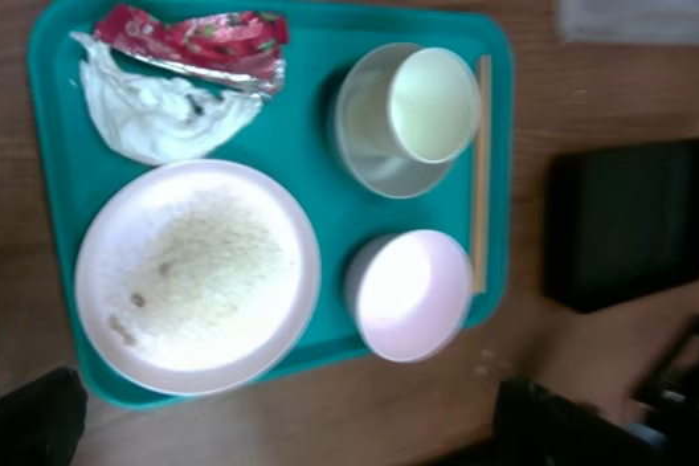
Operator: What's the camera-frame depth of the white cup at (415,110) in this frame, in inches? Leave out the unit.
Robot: 11.7
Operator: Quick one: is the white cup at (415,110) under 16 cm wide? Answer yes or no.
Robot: Yes.
